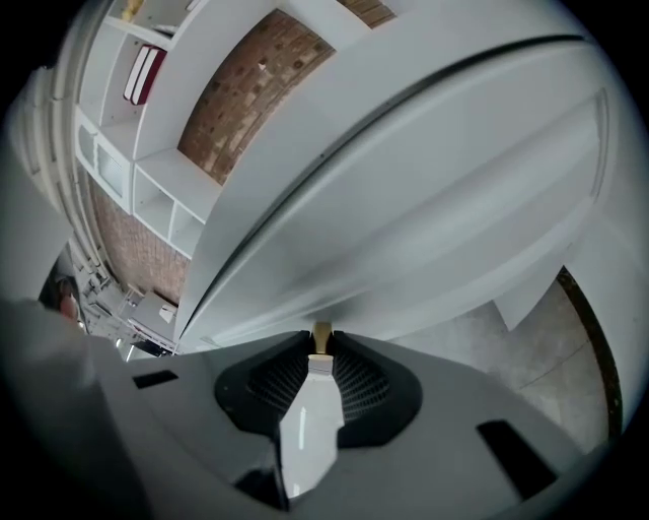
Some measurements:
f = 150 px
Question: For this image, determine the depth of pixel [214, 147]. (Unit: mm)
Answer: 522 mm from the camera.

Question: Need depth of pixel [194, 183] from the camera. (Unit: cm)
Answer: Roughly 46.4 cm from the viewpoint.

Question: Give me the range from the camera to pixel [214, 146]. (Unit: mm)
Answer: It's 518 mm away.

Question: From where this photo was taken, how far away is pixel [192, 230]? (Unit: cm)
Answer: About 63.1 cm.

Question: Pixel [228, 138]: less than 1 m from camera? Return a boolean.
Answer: True

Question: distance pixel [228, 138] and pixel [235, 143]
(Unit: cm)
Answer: It's about 4.2 cm.

